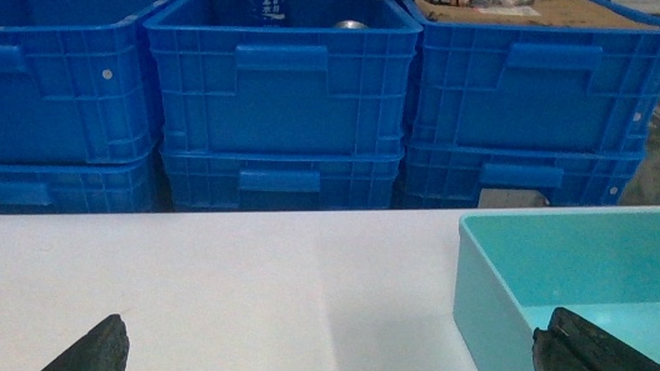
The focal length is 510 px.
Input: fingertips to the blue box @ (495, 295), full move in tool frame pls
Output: Right: 132 millimeters / down: 162 millimeters / forward: 196 millimeters.
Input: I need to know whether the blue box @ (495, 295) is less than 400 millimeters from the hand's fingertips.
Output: Yes.
